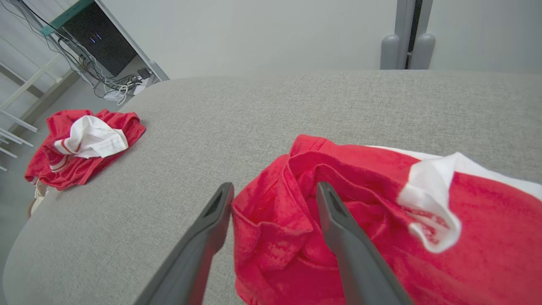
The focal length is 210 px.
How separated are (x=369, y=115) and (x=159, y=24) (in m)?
0.862

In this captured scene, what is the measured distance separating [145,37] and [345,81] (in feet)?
3.001

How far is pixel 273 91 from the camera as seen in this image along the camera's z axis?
295mm

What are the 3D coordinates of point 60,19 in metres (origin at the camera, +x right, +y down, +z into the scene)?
(-1.351, -0.966, 1.246)

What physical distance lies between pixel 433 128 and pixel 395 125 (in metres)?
0.030

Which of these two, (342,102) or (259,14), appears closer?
(342,102)

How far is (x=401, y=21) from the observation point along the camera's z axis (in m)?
0.443

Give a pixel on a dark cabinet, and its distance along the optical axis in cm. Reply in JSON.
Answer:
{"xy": [93, 38], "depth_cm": 142.1}

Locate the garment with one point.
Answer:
(381, 203)

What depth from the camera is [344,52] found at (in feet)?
1.803

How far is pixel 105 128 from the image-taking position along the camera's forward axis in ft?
0.993

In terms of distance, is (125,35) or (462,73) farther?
(125,35)

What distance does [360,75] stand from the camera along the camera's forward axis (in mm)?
263

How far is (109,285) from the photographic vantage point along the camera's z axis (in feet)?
0.677

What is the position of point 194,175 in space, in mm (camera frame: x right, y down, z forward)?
(-89, 7, 242)

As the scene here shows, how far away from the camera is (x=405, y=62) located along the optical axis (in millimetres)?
505

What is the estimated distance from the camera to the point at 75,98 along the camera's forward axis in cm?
162.8

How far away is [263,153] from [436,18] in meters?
0.489

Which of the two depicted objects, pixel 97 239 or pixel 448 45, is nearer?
pixel 97 239
